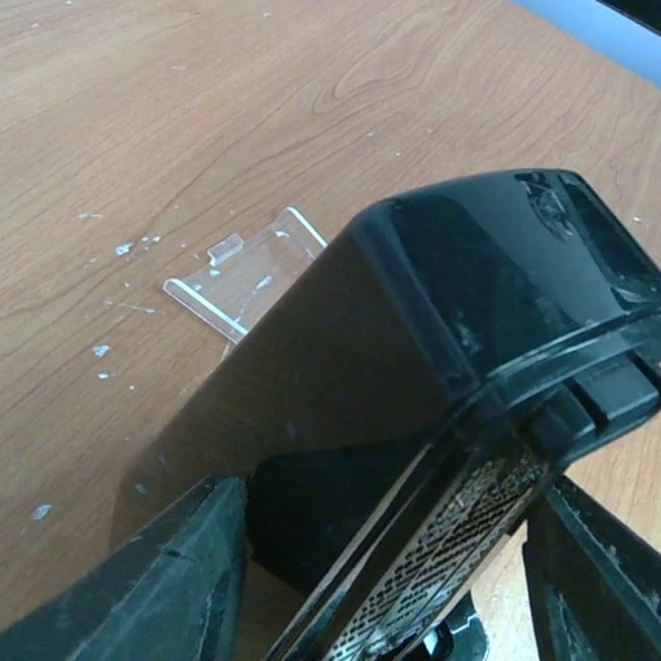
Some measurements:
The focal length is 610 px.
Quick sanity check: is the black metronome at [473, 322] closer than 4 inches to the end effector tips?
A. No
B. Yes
B.
